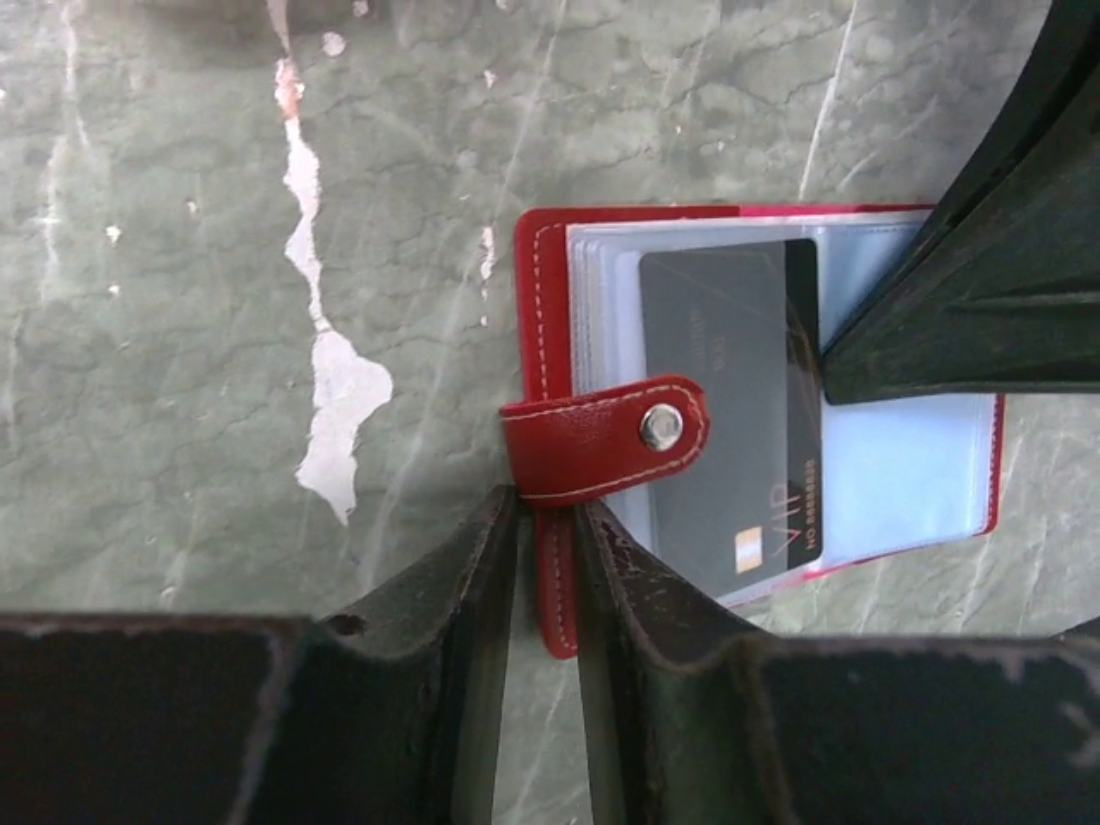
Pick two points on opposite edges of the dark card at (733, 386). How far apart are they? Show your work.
Actual size ≈ 8.4 cm
Endpoints: (727, 246), (743, 586)
Size in pixels = √((743 − 727)² + (586 − 246)²) = 340 px
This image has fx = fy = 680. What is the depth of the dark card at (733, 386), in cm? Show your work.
Distance = focal length × actual size / size in pixels = 680 × 8.4 / 340 = 16.8 cm
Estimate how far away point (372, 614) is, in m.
0.078
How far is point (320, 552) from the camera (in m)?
0.138
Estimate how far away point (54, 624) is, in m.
0.035
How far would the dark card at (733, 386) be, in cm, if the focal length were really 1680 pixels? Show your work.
Distance = focal length × actual size / size in pixels = 1680 × 8.4 / 340 = 41.5 cm
